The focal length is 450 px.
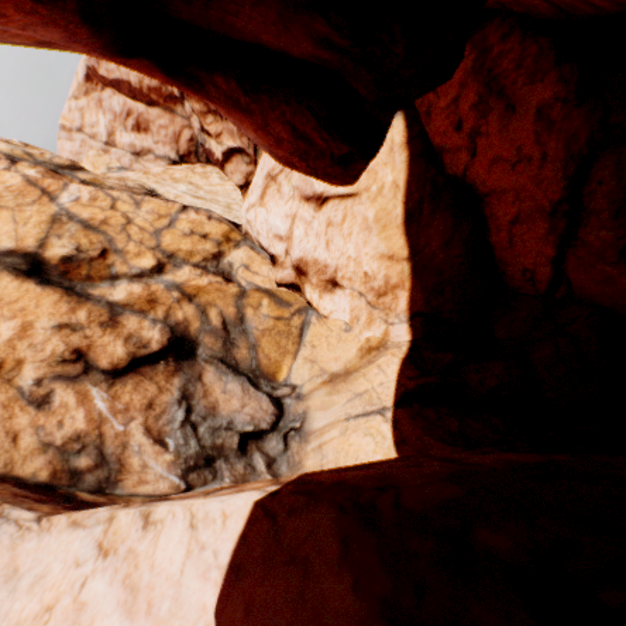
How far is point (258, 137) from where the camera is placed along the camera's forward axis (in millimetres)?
5407

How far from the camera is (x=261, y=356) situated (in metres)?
15.9

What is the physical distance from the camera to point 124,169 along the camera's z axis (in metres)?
33.4

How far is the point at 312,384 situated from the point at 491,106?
9.40m

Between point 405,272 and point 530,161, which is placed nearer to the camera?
point 530,161

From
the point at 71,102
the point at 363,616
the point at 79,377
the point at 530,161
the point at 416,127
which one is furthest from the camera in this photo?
the point at 71,102

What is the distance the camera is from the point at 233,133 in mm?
20046

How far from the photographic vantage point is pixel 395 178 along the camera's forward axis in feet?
46.7

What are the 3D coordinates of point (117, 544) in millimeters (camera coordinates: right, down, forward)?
(-2697, 3195, 6021)

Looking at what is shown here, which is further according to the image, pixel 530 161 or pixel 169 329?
pixel 169 329

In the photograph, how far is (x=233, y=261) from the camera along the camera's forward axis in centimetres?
1677

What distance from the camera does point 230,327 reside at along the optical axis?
1563 centimetres

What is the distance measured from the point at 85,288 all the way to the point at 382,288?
9577 millimetres

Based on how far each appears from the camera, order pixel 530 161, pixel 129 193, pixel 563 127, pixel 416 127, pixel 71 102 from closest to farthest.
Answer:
1. pixel 563 127
2. pixel 530 161
3. pixel 416 127
4. pixel 129 193
5. pixel 71 102

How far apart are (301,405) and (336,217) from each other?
6203 millimetres

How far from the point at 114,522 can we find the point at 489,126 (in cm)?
1202

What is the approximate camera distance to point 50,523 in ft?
24.7

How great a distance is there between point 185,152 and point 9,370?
72.9 ft

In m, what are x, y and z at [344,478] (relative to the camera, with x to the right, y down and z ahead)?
(0.37, 1.99, 5.38)

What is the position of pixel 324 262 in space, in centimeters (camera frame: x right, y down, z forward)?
(37, -168, 1530)

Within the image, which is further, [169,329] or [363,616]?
[169,329]

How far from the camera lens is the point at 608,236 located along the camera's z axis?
1047cm

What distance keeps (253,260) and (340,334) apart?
450 cm
